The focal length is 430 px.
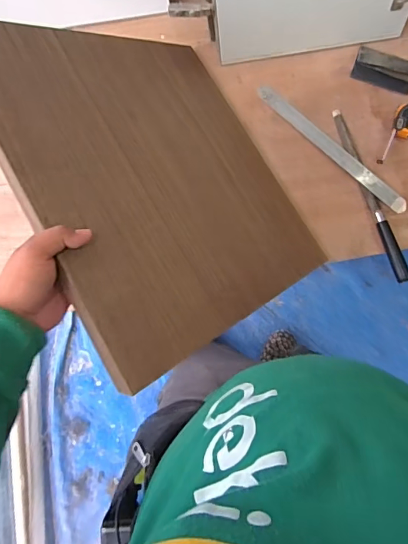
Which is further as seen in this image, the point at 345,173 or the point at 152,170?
the point at 345,173

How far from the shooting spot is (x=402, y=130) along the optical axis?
70.4cm

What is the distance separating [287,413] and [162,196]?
1.077 ft

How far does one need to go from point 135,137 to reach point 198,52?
1.073 ft

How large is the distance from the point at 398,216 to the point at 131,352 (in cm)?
52.1

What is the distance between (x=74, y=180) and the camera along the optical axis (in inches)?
18.98

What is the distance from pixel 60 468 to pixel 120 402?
0.802 ft

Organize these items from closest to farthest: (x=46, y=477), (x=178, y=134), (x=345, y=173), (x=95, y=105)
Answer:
(x=95, y=105) → (x=178, y=134) → (x=345, y=173) → (x=46, y=477)

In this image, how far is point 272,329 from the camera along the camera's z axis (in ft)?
4.391

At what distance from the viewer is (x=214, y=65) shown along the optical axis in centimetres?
77.1

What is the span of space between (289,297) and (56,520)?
36.22 inches

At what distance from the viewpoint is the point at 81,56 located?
1.875 ft

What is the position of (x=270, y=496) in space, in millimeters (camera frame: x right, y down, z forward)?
(39, 127, 264)

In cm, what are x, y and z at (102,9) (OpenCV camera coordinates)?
(-19.1, -49.5, 76.4)

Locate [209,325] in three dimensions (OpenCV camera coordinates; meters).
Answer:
(0.007, 0.059, 0.513)

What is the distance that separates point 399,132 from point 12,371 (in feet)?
2.230

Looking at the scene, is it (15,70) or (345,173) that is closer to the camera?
(15,70)

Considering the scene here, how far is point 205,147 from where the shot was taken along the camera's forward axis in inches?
25.30

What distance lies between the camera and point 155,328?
0.468m

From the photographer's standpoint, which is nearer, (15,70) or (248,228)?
(15,70)

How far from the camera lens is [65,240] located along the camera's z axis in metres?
0.429

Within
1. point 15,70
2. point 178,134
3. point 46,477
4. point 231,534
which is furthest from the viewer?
point 46,477

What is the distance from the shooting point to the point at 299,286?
52.17 inches
